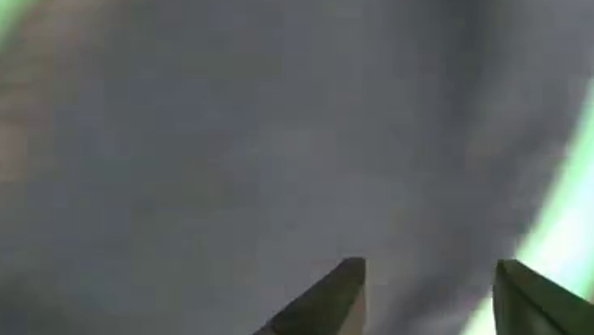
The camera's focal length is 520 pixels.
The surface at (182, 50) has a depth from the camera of eighteen centimetres.
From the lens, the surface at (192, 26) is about eighteen centimetres away.
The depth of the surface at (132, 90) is seventeen centimetres.
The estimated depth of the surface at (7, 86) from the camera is sixteen centimetres.
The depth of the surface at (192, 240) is eighteen centimetres.
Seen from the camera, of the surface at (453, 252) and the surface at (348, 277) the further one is the surface at (453, 252).
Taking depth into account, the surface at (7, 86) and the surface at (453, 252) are eighteen centimetres apart.
